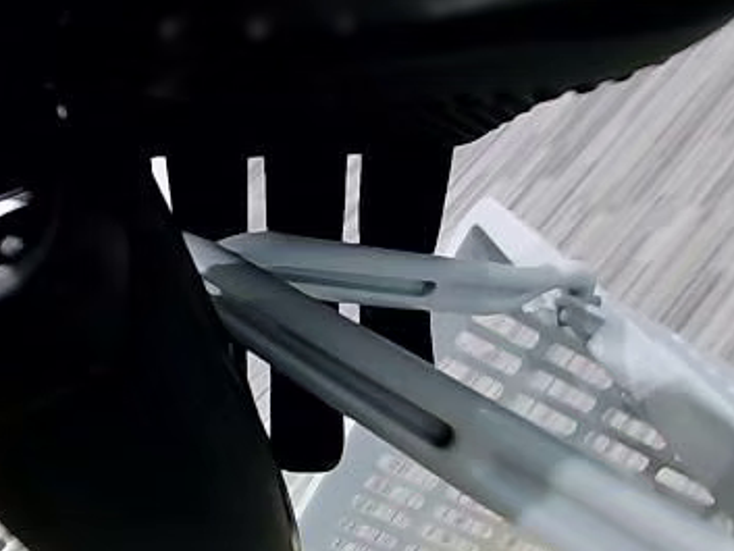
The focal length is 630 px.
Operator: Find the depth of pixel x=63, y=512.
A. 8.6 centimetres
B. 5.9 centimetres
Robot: B.
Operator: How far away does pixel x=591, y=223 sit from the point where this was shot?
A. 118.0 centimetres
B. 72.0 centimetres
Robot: A.
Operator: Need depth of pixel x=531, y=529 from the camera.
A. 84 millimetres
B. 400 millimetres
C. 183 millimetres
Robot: A.
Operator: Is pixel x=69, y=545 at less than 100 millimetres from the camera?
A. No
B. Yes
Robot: B.
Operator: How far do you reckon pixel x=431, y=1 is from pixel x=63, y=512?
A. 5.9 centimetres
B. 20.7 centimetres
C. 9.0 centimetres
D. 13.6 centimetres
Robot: A.
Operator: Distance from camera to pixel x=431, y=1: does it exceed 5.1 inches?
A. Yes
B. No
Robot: B.
